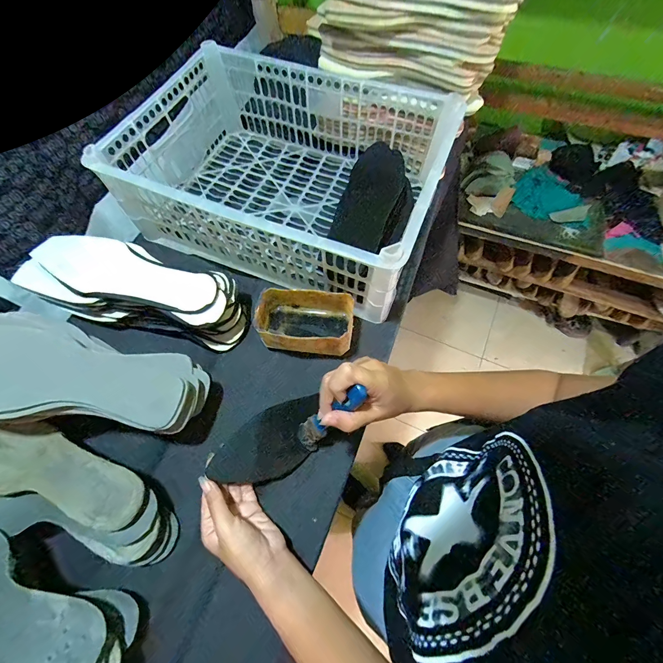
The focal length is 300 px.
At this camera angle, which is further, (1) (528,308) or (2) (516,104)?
(1) (528,308)

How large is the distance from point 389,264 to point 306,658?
0.37 metres

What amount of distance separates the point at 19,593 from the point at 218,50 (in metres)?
0.73

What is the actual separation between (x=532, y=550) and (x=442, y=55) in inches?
22.38

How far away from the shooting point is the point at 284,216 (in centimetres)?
52.6

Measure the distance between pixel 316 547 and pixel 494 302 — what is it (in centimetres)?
146.7

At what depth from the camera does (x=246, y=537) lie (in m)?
0.29

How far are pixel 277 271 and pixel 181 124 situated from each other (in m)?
0.30

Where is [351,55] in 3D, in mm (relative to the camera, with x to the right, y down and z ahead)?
(29, -413, 455)

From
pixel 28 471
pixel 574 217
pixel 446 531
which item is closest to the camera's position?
pixel 446 531

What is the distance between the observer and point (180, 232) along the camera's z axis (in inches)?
18.61

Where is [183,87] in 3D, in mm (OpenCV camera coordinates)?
(-233, -385, 480)

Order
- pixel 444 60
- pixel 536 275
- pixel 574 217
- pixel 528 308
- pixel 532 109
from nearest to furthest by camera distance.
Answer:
pixel 444 60 < pixel 532 109 < pixel 574 217 < pixel 536 275 < pixel 528 308

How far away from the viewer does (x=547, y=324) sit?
4.707 feet

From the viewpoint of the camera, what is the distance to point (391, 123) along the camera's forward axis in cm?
49.3

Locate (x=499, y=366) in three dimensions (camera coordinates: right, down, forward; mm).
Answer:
(745, 154, 1346)

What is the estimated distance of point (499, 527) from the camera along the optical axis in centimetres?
20.5

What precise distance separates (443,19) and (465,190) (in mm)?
539

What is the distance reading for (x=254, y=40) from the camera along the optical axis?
32.24 inches

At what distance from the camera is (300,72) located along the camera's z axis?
0.47 metres

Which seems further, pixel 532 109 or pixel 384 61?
pixel 532 109

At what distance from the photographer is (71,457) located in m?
0.34

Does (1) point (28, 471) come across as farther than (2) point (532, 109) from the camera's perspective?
No
